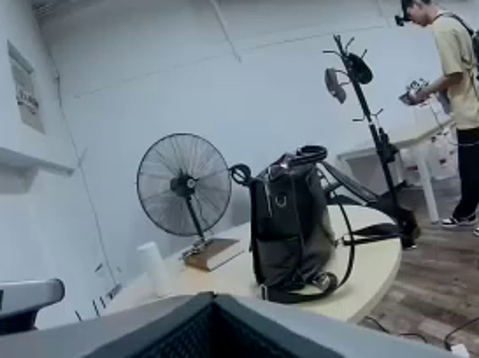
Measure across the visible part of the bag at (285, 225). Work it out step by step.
Physical size ≈ 18.4 cm
Opposite edges: (251, 229), (329, 222)
Size in the image = √((329 − 251)² + (229 − 222)²) = 78 px
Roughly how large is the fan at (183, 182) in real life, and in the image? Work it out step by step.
Physical size ≈ 75.2 cm
Opposite edges: (161, 228), (205, 140)
Size in the image = √((205 − 161)² + (228 − 140)²) = 98 px
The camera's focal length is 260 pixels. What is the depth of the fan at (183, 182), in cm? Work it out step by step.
Depth = focal length × physical size ÷ size in the image = 260 × 75.2 ÷ 98 = 199.5 cm
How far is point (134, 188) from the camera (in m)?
2.207
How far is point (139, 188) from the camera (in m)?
1.771
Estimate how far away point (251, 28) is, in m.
2.670
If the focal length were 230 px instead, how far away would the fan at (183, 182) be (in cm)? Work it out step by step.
Depth = focal length × physical size ÷ size in the image = 230 × 75.2 ÷ 98 = 176.5 cm
